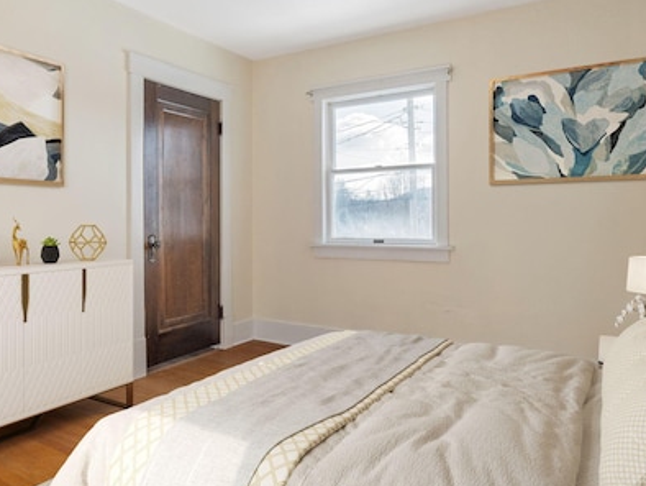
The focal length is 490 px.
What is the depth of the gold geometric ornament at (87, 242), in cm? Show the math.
Edges: (68, 242), (107, 242)
Physical size ≈ 25.7 cm
Size in the image = 107 − 68 = 39 px
Distance from the camera = focal length × physical size ÷ size in the image = 490 × 25.7 ÷ 39 = 322.9 cm
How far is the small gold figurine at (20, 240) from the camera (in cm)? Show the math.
Edges: (14, 219), (23, 265)
Physical size ≈ 26.7 cm
Size in the image = √((23 − 14)² + (265 − 219)²) = 47 px
Distance from the camera = focal length × physical size ÷ size in the image = 490 × 26.7 ÷ 47 = 278.4 cm
